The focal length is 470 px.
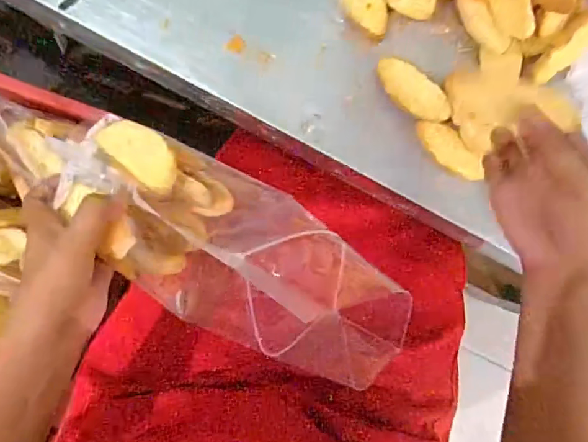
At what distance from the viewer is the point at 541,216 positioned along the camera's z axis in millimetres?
341

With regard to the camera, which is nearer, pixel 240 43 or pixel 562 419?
pixel 562 419

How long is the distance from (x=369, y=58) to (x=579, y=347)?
31.1 cm

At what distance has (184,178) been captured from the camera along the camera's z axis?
1.217 ft

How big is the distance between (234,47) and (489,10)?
253 mm

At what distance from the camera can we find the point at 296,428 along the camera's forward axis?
0.459m

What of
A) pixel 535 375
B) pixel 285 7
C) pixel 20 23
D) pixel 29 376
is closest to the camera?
pixel 29 376

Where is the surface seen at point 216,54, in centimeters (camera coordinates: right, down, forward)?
(-7.7, -16.4, 45.9)

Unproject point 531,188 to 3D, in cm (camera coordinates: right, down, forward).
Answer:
(17.8, -2.4, 34.8)

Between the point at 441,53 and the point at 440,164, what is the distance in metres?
0.112

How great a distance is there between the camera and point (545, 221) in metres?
0.338

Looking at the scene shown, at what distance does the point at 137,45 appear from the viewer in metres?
0.451

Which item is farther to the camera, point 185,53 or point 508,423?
point 185,53

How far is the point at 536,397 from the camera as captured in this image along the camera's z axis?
35.2 cm

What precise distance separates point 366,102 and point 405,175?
84mm

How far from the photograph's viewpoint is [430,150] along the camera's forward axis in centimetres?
47.0

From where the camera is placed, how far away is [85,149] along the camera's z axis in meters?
0.379

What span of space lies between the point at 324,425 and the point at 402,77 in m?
0.351

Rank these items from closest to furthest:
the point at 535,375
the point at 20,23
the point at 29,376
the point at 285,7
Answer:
1. the point at 29,376
2. the point at 535,375
3. the point at 285,7
4. the point at 20,23

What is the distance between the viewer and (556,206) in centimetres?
33.2

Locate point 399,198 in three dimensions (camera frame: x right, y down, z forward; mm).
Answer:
(111, -23, 487)

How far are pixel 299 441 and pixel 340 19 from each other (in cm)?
41.3

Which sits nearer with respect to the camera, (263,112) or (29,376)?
(29,376)
